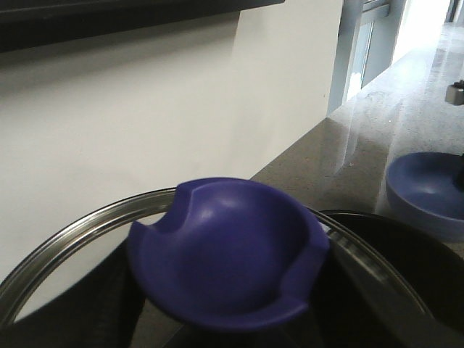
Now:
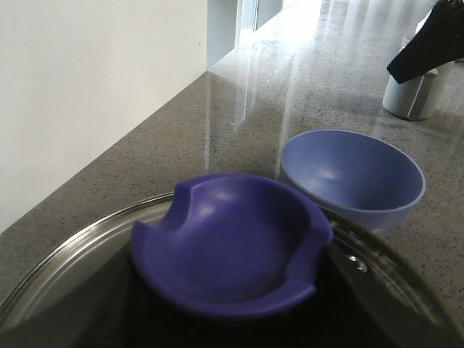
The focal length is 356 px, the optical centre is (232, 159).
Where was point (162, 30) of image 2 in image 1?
[300, 87]
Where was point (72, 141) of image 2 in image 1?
[236, 168]
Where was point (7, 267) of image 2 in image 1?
hidden
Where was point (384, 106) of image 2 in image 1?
out of view
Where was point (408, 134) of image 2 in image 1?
out of view
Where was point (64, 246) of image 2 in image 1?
moved
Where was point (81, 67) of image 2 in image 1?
[250, 116]
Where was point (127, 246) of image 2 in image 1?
on the gripper
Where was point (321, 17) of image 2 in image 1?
[434, 69]
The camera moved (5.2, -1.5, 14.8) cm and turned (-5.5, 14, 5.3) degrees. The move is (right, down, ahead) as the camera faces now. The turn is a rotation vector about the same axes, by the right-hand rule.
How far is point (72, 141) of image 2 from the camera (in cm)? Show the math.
Same point in image 1: (236, 168)
Lens distortion: small
Corrected for the turn = (236, 168) rotated by (5.5, -14, -5.3) degrees = (147, 137)
Parallax in x = 147 - 72 = 75 px
Pixels from centre = 147 - 232 = -85 px
Depth = (focal length × move right - pixels from centre × move ahead) / parallax = (356 × 5.2 - (-85) × 14.8) / 75 = (1851.2 - (-1258)) / 75 = 3109.2 / 75 = 41.5 cm
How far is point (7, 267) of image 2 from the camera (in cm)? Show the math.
Same point in image 1: hidden, so can't triangulate
Depth ≈ 32.8 cm
